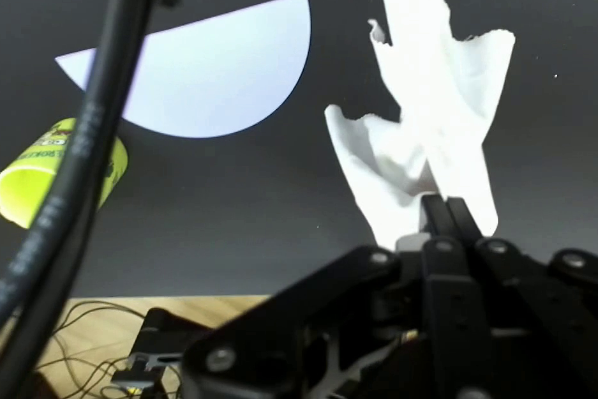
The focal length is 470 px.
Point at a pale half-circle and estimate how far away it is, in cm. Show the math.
Position in the image: (220, 67)
Opposite edges: (205, 19), (235, 131)
Size in the image = √((235 - 205)² + (131 - 19)²) = 116 px
Actual size ≈ 12.1 cm
Depth = focal length × actual size / size in the image = 470 × 12.1 / 116 = 49.0 cm
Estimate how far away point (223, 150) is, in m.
0.529
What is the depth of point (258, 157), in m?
0.535
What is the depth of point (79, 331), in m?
1.962
